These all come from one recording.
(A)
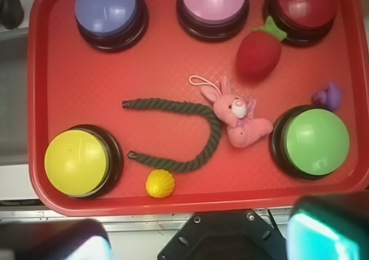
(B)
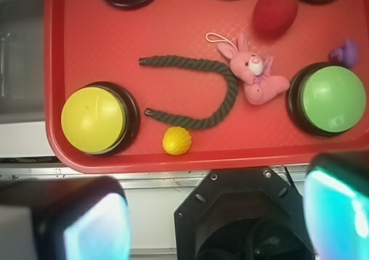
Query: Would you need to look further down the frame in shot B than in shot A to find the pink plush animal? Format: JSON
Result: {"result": "no"}
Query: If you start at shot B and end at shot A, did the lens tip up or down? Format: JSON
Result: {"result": "up"}
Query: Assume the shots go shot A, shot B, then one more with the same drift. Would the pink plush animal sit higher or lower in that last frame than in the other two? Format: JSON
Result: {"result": "higher"}
